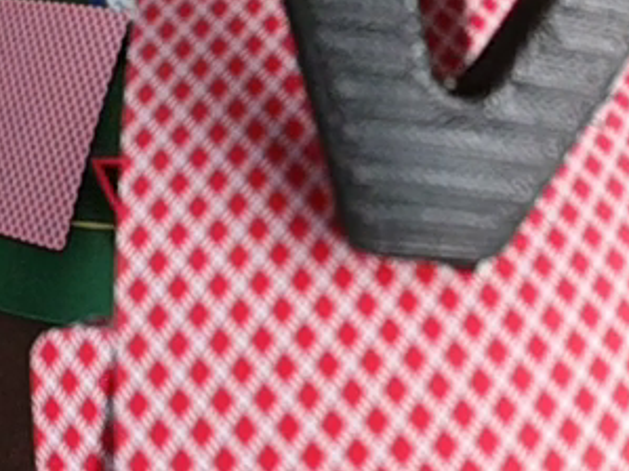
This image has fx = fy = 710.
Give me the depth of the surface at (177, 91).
70 mm.
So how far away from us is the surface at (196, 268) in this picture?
64 mm.
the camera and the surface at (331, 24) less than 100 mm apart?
Yes.
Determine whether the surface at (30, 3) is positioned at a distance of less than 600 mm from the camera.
Yes.
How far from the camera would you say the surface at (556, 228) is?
65 mm.
